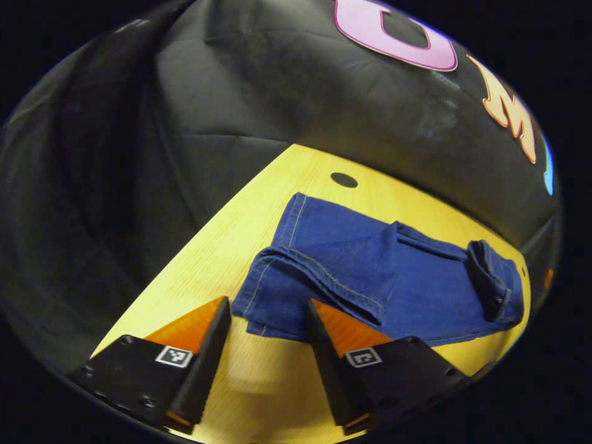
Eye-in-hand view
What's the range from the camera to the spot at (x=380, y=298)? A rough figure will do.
0.17 m
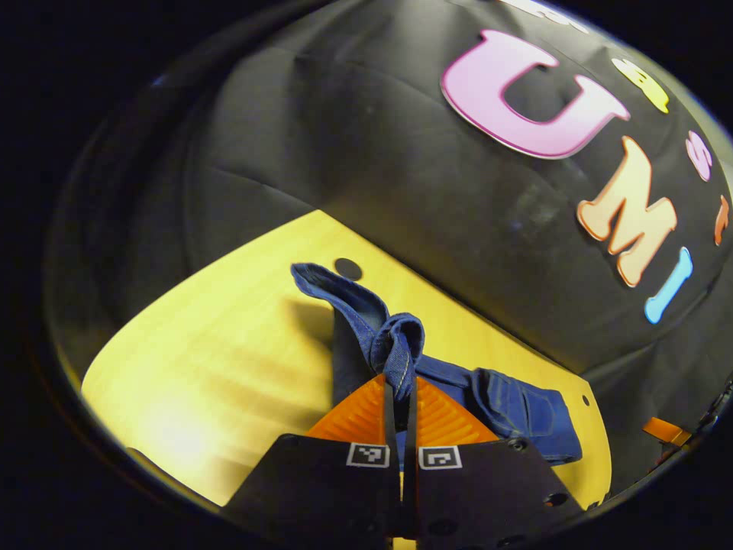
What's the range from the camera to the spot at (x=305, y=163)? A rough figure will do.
0.44 m
